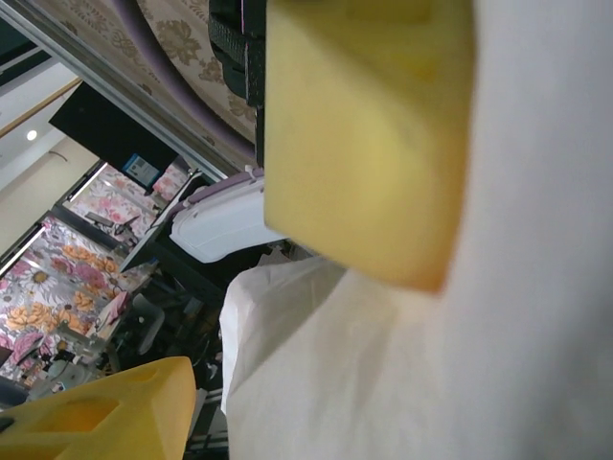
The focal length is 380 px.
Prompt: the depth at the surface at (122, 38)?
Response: The surface at (122, 38) sits about 607 millimetres away.

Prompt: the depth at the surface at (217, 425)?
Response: The surface at (217, 425) sits about 897 millimetres away.

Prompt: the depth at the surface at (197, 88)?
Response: The surface at (197, 88) sits about 629 millimetres away.

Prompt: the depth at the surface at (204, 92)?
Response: The surface at (204, 92) sits about 630 millimetres away.

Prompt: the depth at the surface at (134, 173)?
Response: The surface at (134, 173) sits about 846 millimetres away.

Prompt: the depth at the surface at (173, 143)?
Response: The surface at (173, 143) sits about 677 millimetres away.

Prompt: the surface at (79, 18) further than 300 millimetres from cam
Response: yes

